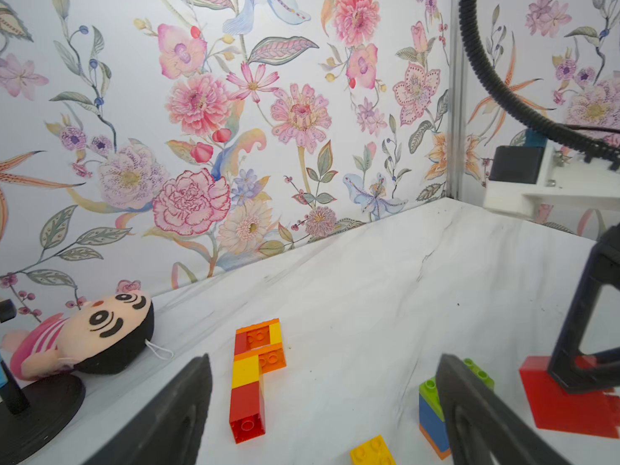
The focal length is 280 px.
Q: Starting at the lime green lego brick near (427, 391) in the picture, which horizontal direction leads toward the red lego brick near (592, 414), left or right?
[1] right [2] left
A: [1] right
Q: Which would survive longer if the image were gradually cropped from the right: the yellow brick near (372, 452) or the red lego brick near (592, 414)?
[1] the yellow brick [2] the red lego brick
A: [1] the yellow brick
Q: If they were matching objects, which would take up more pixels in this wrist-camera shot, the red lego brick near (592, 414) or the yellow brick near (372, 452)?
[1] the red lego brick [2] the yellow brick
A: [1] the red lego brick
